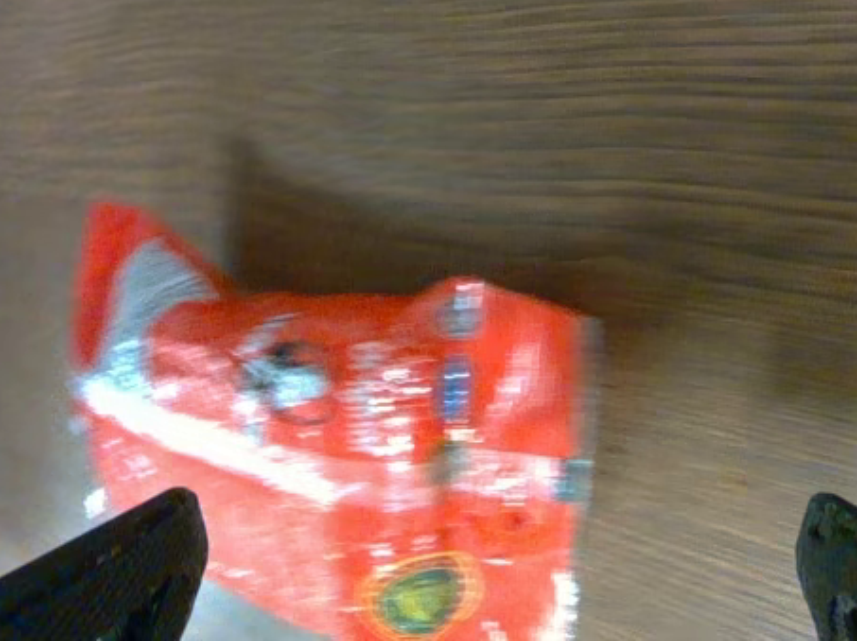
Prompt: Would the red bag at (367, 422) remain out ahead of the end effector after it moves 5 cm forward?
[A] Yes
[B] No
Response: [B] No

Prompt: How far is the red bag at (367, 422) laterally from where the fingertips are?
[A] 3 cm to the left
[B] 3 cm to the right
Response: [A] 3 cm to the left

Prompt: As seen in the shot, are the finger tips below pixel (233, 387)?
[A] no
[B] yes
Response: [B] yes

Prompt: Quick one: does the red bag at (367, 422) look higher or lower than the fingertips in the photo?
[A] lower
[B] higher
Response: [B] higher

